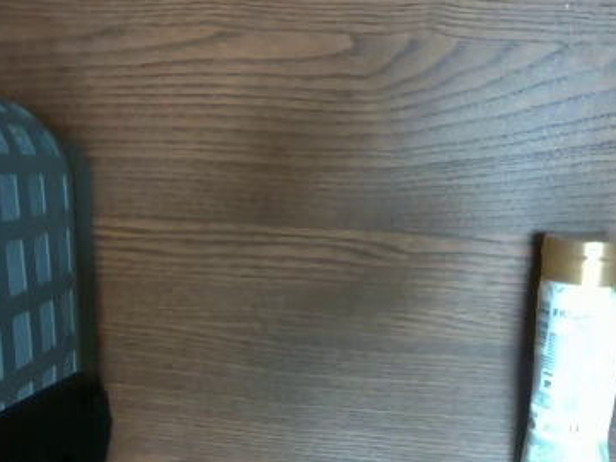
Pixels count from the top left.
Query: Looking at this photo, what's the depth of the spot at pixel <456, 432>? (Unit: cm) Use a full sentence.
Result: Relative to the camera, the spot at pixel <456, 432> sits at a depth of 36.7 centimeters.
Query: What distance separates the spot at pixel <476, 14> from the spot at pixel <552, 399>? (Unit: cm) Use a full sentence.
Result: The vector from the spot at pixel <476, 14> to the spot at pixel <552, 399> has a length of 23.9 centimeters.
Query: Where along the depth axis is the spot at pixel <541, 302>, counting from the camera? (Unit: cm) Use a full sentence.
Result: From the lens, the spot at pixel <541, 302> is about 31.3 centimeters away.
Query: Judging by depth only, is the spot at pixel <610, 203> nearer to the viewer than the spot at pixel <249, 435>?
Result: Yes.
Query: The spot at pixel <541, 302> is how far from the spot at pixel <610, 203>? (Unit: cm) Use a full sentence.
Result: Taking depth into account, the spot at pixel <610, 203> and the spot at pixel <541, 302> are 8.3 centimeters apart.
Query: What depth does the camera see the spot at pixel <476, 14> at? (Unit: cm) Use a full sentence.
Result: The camera sees the spot at pixel <476, 14> at a depth of 33.2 centimeters.
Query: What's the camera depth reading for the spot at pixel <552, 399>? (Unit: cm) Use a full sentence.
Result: In camera coordinates, the spot at pixel <552, 399> has a depth of 30.5 centimeters.
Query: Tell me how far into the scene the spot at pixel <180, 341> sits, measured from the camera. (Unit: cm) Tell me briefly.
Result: The spot at pixel <180, 341> sits 39.7 centimeters from the camera.
